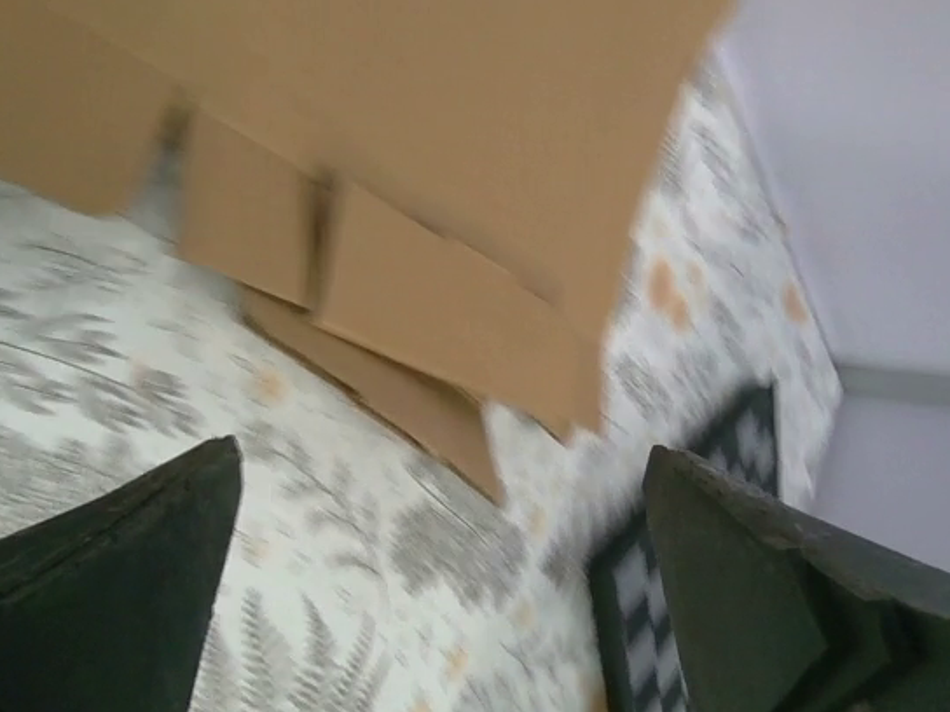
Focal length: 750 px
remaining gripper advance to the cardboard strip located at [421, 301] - 15.1 cm
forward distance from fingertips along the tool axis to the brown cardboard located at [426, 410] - 12.3 cm
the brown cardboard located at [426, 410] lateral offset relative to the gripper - Left by 1.0 cm
